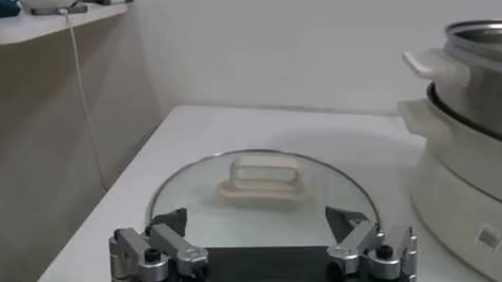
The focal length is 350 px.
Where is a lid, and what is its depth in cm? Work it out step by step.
Position in the image: (255, 196)
Edges: (154, 198), (369, 198)
Size in pixels = 369 - 154 = 215 px
Physical size ≈ 28.3 cm
Distance from the camera = focal length · physical size / size in pixels = 350 · 28.3 / 215 = 46.1 cm
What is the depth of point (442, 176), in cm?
36.8
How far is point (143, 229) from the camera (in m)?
0.412
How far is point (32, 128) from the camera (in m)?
0.854
